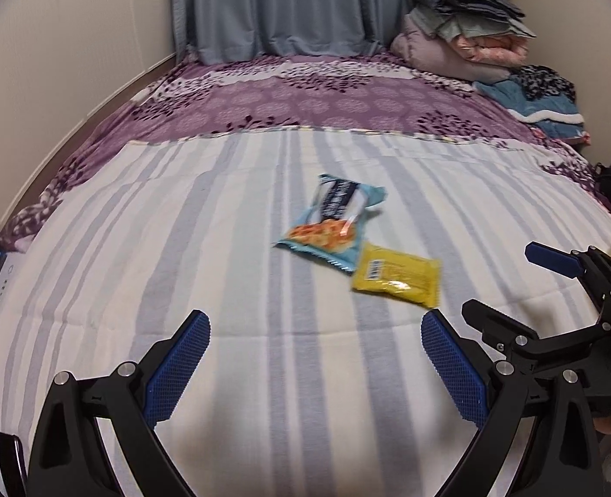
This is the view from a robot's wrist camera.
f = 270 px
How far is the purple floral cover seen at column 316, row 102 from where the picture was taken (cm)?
Looks like 67.4 centimeters.

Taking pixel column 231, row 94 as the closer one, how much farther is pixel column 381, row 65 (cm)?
Around 23.7 centimeters deeper.

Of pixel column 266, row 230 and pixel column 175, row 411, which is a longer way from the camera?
I'd go with pixel column 266, row 230.

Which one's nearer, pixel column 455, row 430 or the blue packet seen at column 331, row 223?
Pixel column 455, row 430, by the look of it.

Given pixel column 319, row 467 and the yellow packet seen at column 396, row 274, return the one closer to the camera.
Pixel column 319, row 467, it seems.

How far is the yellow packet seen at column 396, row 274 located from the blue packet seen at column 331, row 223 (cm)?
Best guess: 7.4 centimeters.

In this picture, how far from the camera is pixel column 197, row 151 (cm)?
Somewhere near 49.6 centimeters.

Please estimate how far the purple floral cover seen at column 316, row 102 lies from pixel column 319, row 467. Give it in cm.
Straight line: 77.7 centimeters.

